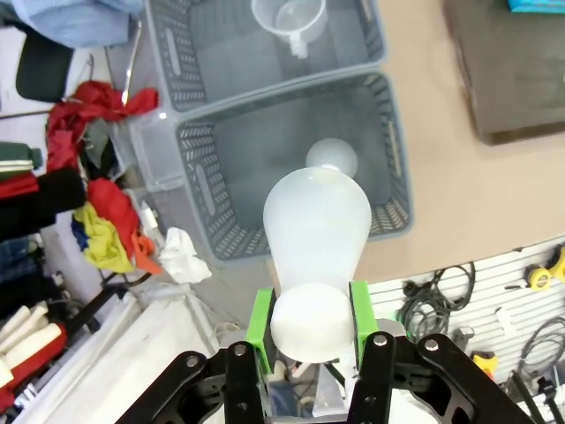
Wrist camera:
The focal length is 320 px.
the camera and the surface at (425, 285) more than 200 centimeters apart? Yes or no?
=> no
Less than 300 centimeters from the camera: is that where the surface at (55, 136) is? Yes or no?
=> yes
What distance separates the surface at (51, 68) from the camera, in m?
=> 1.058 meters
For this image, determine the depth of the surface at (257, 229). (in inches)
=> 22.8 inches
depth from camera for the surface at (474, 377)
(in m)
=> 0.076 meters
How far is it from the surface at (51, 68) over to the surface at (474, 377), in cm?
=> 164.9 centimeters
